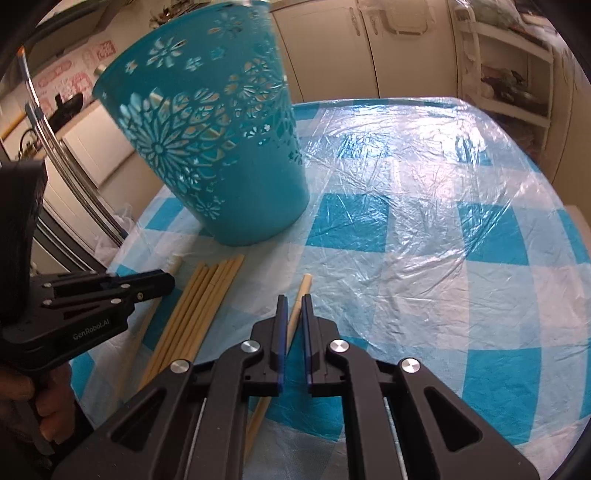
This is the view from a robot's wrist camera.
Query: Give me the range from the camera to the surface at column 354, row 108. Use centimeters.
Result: 28.2 centimeters or so.
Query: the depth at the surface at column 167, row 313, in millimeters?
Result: Looks like 154 millimeters.
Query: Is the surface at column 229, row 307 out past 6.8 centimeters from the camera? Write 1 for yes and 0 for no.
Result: 1
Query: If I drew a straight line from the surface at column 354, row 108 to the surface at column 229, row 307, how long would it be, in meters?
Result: About 0.309 meters, straight-line.
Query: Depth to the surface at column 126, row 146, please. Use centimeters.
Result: Roughly 81.0 centimeters.
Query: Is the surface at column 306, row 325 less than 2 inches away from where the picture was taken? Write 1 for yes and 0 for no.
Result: 0
